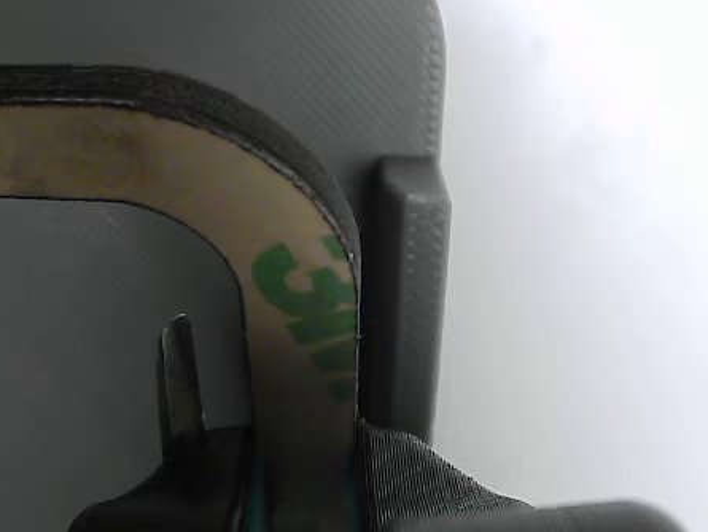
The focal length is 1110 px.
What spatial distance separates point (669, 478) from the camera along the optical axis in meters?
0.237

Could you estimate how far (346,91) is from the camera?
0.502ft

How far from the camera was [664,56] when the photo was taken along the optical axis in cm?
20.6

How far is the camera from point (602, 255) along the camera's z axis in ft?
0.720

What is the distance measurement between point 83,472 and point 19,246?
4.0 centimetres

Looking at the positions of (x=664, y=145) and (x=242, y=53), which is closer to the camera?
(x=242, y=53)

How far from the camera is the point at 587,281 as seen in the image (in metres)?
0.221

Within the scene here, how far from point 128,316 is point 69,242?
1.4 cm

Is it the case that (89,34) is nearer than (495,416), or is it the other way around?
(89,34)

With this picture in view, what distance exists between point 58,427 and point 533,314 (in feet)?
0.332

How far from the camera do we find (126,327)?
0.165 m

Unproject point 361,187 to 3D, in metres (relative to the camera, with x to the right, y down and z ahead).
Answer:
(0.001, -0.011, 0.157)

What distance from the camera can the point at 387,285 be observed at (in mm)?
147

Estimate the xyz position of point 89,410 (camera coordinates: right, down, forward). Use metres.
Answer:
(-0.042, 0.023, 0.170)

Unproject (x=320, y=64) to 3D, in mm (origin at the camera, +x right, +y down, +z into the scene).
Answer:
(-5, -28, 152)

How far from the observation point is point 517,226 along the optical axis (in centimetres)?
21.8

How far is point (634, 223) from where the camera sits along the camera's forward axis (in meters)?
0.217

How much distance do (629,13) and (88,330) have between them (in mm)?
118

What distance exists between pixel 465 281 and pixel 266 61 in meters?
0.084

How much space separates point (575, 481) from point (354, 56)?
0.125m

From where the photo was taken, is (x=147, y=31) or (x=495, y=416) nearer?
(x=147, y=31)
